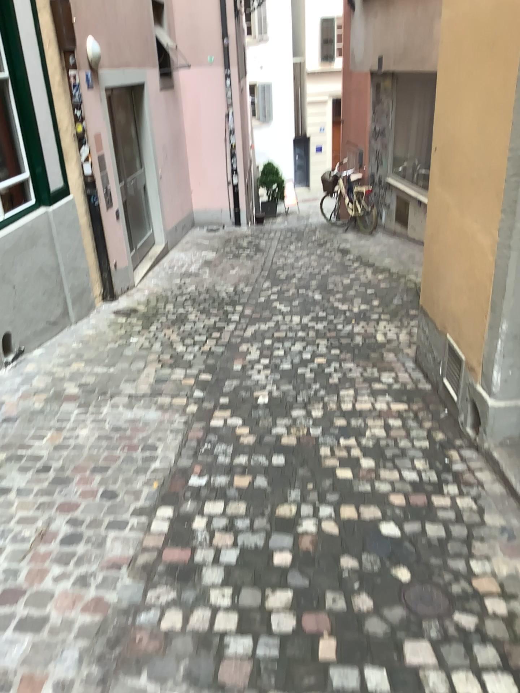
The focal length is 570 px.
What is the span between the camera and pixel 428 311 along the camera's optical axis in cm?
382

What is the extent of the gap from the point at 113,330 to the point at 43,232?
97cm

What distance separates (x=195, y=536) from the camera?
7.63 feet

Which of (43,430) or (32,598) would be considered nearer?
(32,598)

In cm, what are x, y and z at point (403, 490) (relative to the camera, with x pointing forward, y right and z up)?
(262, 66, -69)

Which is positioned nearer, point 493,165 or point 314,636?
point 314,636

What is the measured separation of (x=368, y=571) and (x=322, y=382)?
1659 millimetres

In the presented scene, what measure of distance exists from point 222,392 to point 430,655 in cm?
205

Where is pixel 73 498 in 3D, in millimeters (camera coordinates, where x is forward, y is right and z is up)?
(2572, -832, -714)

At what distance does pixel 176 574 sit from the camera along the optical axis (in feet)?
7.04

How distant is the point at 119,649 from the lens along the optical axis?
187cm

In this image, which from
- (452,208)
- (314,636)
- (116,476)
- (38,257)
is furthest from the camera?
(38,257)

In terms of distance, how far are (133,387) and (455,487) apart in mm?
2040

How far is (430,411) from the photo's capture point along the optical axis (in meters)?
3.31

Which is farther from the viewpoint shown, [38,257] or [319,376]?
[38,257]

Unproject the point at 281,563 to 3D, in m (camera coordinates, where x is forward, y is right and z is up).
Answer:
(2.18, 0.09, -0.85)

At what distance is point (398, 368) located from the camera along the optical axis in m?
3.88

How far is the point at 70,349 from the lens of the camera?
431 centimetres

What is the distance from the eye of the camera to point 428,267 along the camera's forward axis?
3701mm

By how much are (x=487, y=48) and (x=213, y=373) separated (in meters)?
2.40

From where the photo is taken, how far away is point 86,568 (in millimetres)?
2162

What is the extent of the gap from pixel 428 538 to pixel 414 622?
17.5 inches

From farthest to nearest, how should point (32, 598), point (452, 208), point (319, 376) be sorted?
point (319, 376), point (452, 208), point (32, 598)
